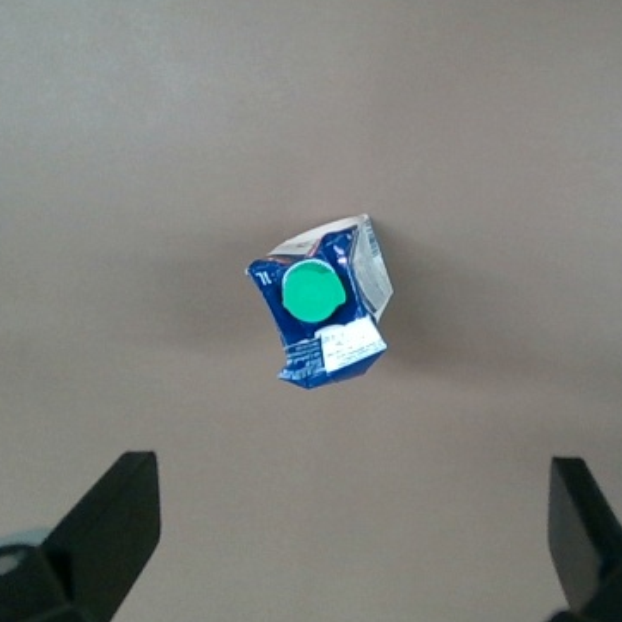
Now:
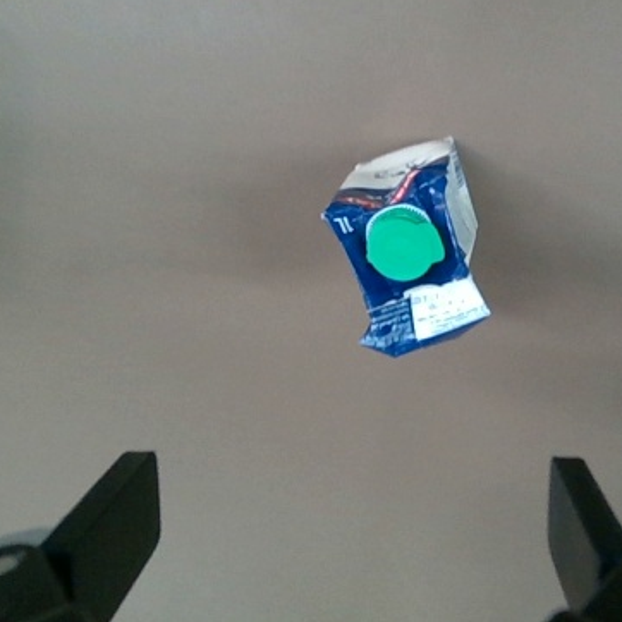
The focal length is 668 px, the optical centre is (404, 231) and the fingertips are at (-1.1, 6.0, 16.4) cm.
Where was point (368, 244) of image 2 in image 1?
[284, 292]
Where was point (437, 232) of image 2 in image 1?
[339, 280]
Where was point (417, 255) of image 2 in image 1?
[324, 299]
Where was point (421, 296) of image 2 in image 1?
[330, 335]
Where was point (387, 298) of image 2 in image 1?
[301, 337]
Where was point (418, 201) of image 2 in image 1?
[324, 256]
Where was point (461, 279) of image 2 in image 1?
[361, 318]
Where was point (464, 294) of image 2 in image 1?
[364, 331]
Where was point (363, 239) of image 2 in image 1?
[280, 288]
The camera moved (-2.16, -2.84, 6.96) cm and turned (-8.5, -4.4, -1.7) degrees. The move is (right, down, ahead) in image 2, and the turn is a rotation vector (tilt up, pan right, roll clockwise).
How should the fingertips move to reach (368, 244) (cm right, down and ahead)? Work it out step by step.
Match in image 1: (284, 292)
Lens distortion: small
Corrected for the turn = (284, 292) rotated by (8.5, 4.4, 1.7) degrees = (336, 190)
Parallax in y = 190 - 244 = -54 px
Pixels from centre = 190 - 231 = -41 px
Depth = (focal length * move down - pixels from centre * move ahead) / parallax = (668 * (-2.84) - (-41) * 6.96) / (-54) = (-1897.12 - (-285.36)) / (-54) = -1611.76 / (-54) = 29.8 cm
Right of the camera = (x - centre x) * depth / focal length = (368 - 404) * 29.8 / 668 = -1.6 cm
Down from the camera = (y - centre y) * depth / focal length = (244 - 231) * 29.8 / 668 = 0.6 cm
Offset = (right, down, depth) - fingertips = (-1.6, 0.6, 29.8) - (-1.1, 6.0, 16.4) = (-0.5, -5.4, 13.4) cm
Between the fingers? no
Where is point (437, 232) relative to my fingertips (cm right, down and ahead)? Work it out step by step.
Match in image 1: (339, 280)
Lens distortion: small
Corrected for the turn = (339, 280) rotated by (8.5, 4.4, 1.7) degrees = (391, 180)
Parallax in y = 180 - 232 = -52 px
Pixels from centre = 180 - 231 = -51 px
Depth = (focal length * move down - pixels from centre * move ahead) / parallax = (668 * (-2.84) - (-51) * 6.96) / (-52) = (-1897.12 - (-354.96)) / (-52) = -1542.16 / (-52) = 29.7 cm
Right of the camera = (x - centre x) * depth / focal length = (437 - 404) * 29.7 / 668 = 1.5 cm
Down from the camera = (y - centre y) * depth / focal length = (232 - 231) * 29.7 / 668 = 0.0 cm
Offset = (right, down, depth) - fingertips = (1.5, 0.0, 29.7) - (-1.1, 6.0, 16.4) = (2.6, -6.0, 13.3) cm
Between the fingers? no
